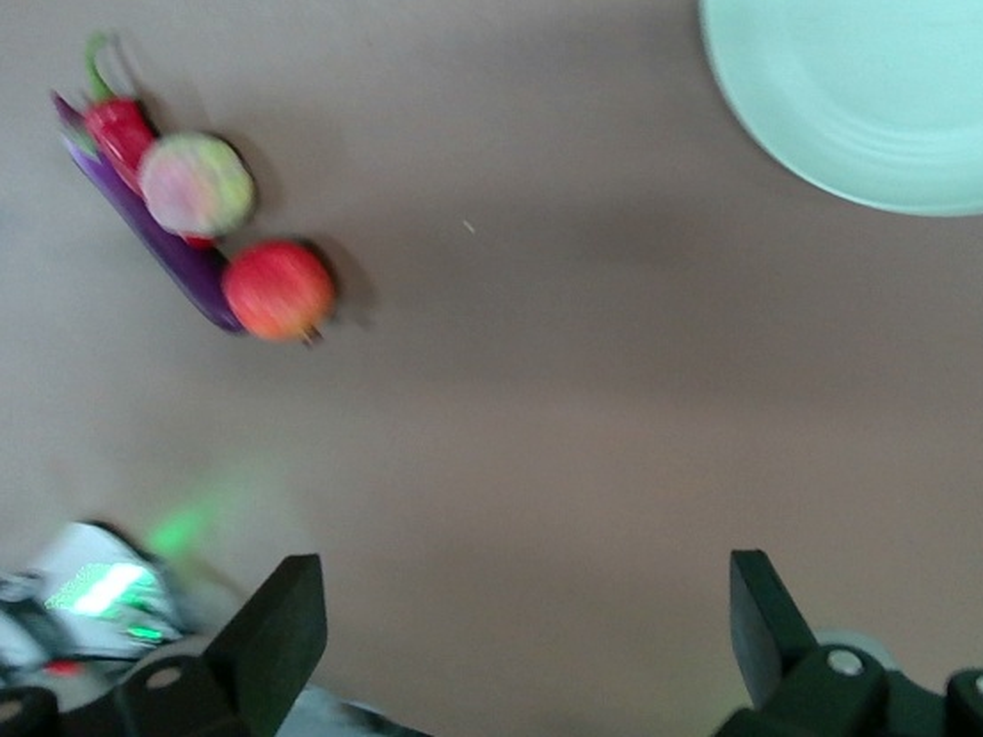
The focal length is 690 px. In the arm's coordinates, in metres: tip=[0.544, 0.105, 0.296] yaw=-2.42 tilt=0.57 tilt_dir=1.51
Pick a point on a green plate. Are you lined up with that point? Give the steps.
Green plate: at (921, 45)
Going straight down, the gripper lands at: (757, 189)
Offset right in the picture ~ 0.070 m
Offset up in the picture ~ 0.085 m
Picture right, in the arm's axes = (cos(yaw), sin(yaw)) = (cos(-2.42), sin(-2.42)) = (-0.751, -0.661)
Picture up, in the arm's axes = (-sin(yaw), cos(yaw)) = (0.661, -0.751)
Move = offset right * picture right + offset up * picture up = 0.070 * (-0.751, -0.661) + 0.085 * (0.661, -0.751) = (0.004, -0.110) m
Target = tip + move = (0.544, 0.105) + (0.004, -0.110) = (0.548, -0.005) m
Distance to move = sqrt(0.004**2 + (-0.110)**2) = 0.110 m
Lined up (within 0.02 m)? 0.110 >= 0.02, so no
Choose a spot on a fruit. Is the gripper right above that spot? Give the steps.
Fruit: at (278, 288)
Going straight down, the gripper lands at: (757, 189)
Offset right in the picture ~ -0.337 m
Offset up in the picture ~ -0.103 m
Picture right, in the arm's axes = (cos(yaw), sin(yaw)) = (cos(-2.42), sin(-2.42)) = (-0.751, -0.661)
Picture up, in the arm's axes = (-sin(yaw), cos(yaw)) = (0.661, -0.751)
Move = offset right * picture right + offset up * picture up = -0.337 * (-0.751, -0.661) + (-0.103) * (0.661, -0.751) = (0.185, 0.300) m
Target = tip + move = (0.544, 0.105) + (0.185, 0.300) = (0.729, 0.405) m
Distance to move = sqrt(0.185**2 + 0.300**2) = 0.352 m
Lined up (within 0.02 m)? 0.352 >= 0.02, so no
